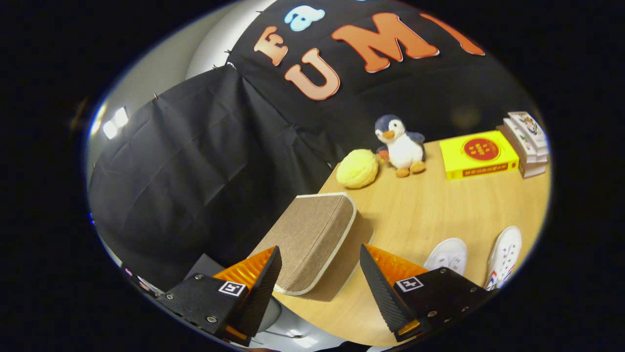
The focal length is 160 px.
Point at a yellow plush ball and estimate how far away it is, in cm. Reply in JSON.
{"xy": [357, 168], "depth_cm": 55.3}
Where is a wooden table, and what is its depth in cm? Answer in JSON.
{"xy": [439, 215], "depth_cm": 30.4}
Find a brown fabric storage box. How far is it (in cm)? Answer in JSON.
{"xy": [312, 240], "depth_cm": 28.0}
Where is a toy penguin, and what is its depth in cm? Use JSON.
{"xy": [400, 145], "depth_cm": 46.5}
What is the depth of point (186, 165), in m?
0.75
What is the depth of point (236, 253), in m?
0.88
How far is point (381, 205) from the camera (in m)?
0.47
